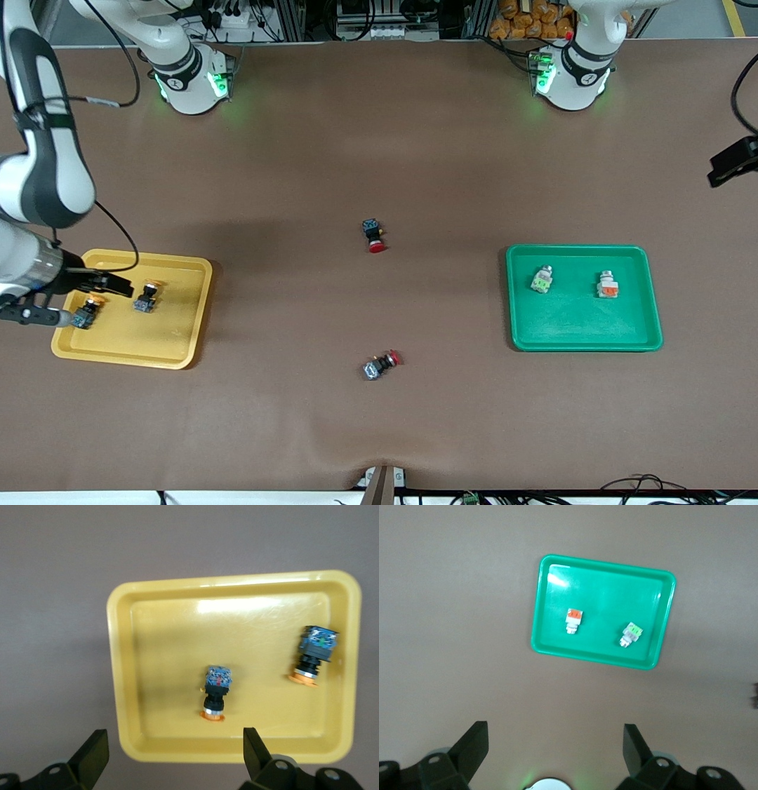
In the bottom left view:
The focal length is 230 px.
### I'm curious how wide the tray at (166,654) is. Answer in cm.
Looks like 33.3 cm.

### Depth estimate for the tray at (166,654), please. Answer in cm.
Roughly 34.7 cm.

